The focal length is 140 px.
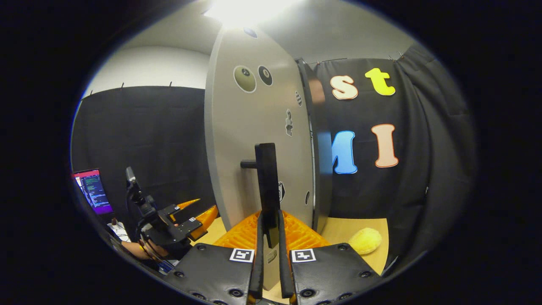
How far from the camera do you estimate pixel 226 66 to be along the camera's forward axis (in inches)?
4.64

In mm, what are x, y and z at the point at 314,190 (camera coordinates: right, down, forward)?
(144, 134, 427)

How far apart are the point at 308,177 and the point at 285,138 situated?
190 millimetres

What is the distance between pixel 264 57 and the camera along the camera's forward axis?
19.4cm

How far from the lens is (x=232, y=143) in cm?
12.9

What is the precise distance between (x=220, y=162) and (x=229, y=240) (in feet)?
0.25

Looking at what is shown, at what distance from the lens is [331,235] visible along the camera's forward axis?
57.6cm

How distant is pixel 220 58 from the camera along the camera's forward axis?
0.11 m

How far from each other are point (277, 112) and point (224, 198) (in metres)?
0.17

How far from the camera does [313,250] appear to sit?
0.06m

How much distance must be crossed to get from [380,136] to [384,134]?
0.111 feet

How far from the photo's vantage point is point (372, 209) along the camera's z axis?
644 millimetres

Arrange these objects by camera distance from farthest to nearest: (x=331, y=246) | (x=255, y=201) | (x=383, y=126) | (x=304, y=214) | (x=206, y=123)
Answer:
1. (x=383, y=126)
2. (x=304, y=214)
3. (x=255, y=201)
4. (x=206, y=123)
5. (x=331, y=246)

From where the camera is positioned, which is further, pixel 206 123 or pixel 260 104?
pixel 260 104

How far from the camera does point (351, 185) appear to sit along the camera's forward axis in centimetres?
72.1

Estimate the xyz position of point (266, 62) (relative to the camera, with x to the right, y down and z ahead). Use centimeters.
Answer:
(-1.0, -20.5, 20.3)

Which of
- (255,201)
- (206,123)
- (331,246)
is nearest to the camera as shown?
(331,246)

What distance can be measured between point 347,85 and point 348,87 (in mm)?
22

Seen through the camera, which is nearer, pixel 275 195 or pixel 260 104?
pixel 275 195

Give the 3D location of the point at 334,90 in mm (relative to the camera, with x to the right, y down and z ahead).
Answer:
(433, -518, 764)

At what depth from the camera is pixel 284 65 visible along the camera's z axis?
10.92 inches

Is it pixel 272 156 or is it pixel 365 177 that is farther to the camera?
pixel 365 177

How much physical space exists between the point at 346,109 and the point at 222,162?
0.88m
